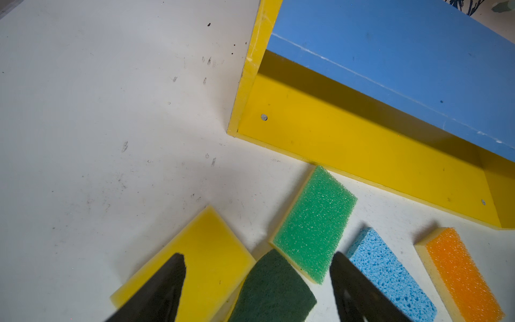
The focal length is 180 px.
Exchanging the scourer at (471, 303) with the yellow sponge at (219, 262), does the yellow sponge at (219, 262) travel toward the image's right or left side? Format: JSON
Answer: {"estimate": "right"}
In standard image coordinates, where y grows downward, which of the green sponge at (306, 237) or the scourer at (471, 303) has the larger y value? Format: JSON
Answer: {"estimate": "the scourer"}
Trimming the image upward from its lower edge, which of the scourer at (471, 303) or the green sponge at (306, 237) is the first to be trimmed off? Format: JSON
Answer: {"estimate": "the scourer"}
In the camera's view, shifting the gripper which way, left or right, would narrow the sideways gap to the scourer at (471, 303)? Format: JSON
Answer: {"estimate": "right"}
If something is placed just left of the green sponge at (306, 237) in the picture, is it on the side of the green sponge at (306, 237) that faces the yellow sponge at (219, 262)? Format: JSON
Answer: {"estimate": "yes"}
